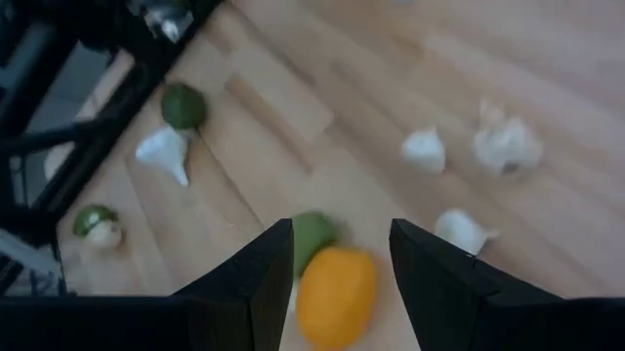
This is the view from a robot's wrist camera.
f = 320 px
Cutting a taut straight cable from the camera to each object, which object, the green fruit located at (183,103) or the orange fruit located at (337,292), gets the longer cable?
the green fruit
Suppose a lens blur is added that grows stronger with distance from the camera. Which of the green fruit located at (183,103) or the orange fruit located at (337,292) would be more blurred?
the green fruit
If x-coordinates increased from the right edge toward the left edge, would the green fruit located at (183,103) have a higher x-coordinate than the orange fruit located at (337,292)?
yes
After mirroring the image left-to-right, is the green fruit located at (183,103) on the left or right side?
right
